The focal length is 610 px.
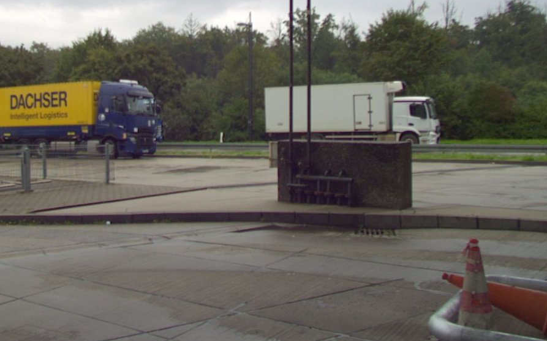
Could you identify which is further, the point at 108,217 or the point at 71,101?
the point at 71,101

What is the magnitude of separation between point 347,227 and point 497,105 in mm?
36809

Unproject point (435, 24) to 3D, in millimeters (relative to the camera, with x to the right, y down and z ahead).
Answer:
(11458, -10289, 46300)

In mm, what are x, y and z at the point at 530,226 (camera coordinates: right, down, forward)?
(3429, 712, 9243)

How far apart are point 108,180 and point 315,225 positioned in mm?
6150

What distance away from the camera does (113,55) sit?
5339 cm

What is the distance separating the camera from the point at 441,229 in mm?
9343

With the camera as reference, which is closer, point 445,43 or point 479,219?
point 479,219

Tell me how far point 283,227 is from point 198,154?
80.6ft

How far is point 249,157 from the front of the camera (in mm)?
30164

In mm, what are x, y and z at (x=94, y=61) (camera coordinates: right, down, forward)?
(-15250, -9027, 50213)

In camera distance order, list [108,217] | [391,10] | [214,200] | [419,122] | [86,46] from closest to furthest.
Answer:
[108,217]
[214,200]
[419,122]
[391,10]
[86,46]

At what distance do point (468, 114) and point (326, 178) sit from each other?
36.4 metres

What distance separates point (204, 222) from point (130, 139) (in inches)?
829

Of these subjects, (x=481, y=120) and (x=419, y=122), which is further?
(x=481, y=120)

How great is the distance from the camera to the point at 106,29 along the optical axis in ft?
177

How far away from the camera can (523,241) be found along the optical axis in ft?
27.4

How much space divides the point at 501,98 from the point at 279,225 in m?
37.2

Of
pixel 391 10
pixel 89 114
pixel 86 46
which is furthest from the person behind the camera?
pixel 86 46

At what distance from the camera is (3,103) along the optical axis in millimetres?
32851

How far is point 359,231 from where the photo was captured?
9.65 metres

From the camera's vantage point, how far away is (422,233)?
9224 mm

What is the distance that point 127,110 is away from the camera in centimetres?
2957
